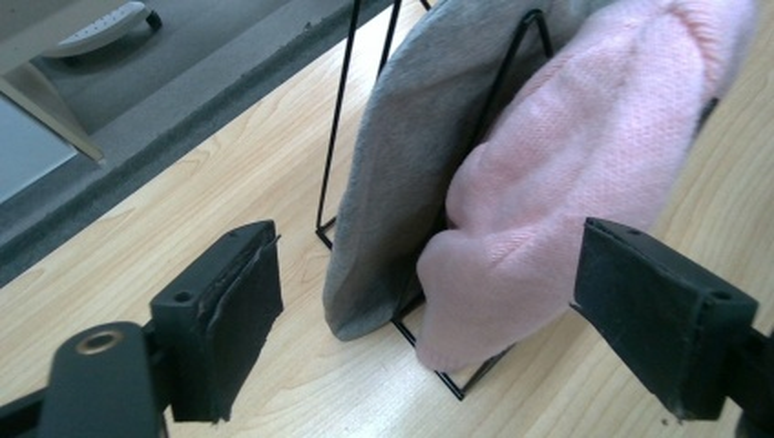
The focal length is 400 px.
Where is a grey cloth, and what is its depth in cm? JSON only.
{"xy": [433, 84], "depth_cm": 13.6}
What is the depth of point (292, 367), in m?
0.27
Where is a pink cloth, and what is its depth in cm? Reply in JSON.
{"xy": [579, 159], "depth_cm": 11.1}
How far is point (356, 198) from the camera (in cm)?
14.9
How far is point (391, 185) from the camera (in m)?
0.18
